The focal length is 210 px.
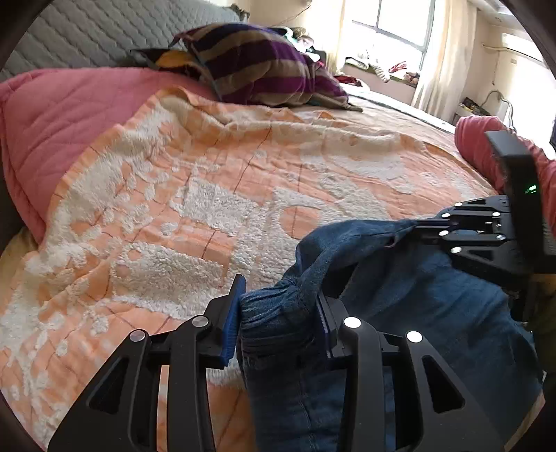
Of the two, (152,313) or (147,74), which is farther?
(147,74)

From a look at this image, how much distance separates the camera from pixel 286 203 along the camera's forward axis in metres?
0.25

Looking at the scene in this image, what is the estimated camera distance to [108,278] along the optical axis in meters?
0.15

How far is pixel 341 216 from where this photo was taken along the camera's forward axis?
253mm

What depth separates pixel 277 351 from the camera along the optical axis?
0.318 feet

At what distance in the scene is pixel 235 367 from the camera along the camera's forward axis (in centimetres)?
12.7

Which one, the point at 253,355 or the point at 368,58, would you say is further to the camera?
the point at 368,58

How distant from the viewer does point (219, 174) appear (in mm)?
282

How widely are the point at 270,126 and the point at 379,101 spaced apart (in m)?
0.97

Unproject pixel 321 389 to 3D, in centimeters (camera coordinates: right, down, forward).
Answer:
(2.9, 10.3, 10.7)

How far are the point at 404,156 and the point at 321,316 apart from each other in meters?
0.48

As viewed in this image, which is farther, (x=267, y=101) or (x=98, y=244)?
(x=267, y=101)

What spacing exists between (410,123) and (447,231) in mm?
854

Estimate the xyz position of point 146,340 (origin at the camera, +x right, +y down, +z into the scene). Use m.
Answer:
(-0.048, 0.041, 0.060)

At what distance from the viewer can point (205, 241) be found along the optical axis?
200mm

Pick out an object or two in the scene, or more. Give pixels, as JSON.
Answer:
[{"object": "window", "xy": [392, 27]}, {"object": "pink quilt", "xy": [62, 115]}, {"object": "blue denim pants", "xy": [410, 298]}, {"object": "grey quilted headboard", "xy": [104, 31]}]

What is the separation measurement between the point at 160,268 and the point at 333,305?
15.3 centimetres

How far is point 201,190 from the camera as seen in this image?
0.837ft
